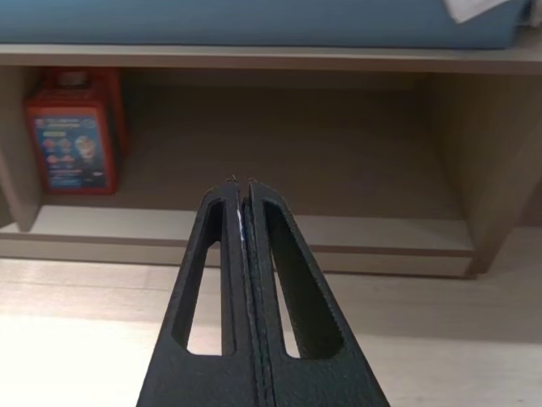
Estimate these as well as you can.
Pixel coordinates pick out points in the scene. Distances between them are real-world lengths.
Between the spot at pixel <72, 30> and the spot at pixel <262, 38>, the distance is 247 millimetres.
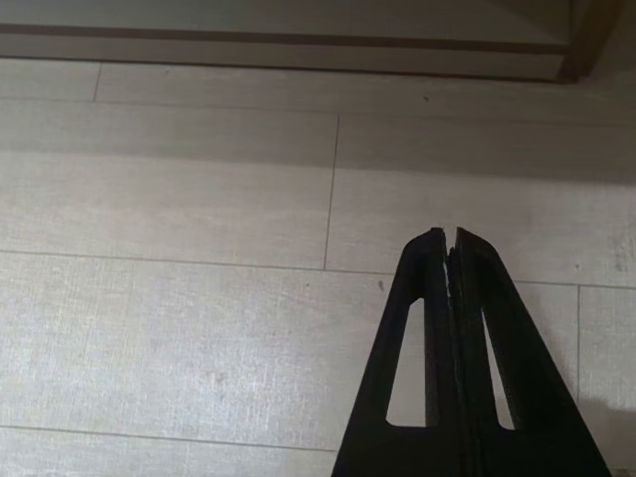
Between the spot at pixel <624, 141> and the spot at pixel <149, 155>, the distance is 565 millimetres.
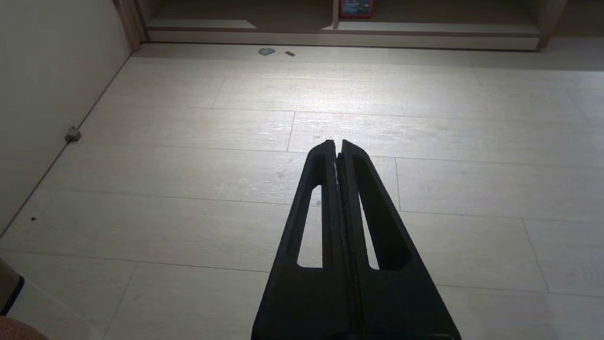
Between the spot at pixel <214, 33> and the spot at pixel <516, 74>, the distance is 1166 millimetres.
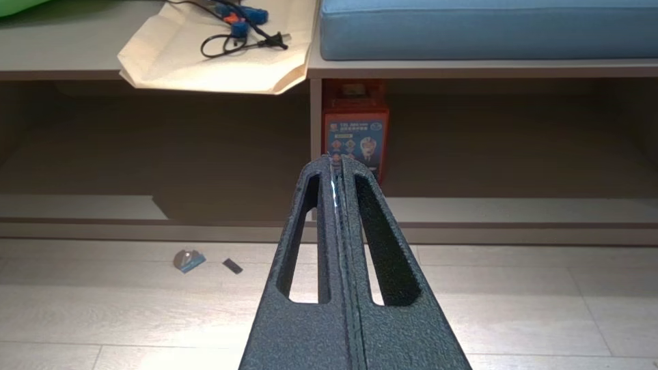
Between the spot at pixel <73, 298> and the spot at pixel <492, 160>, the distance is 970 millimetres.
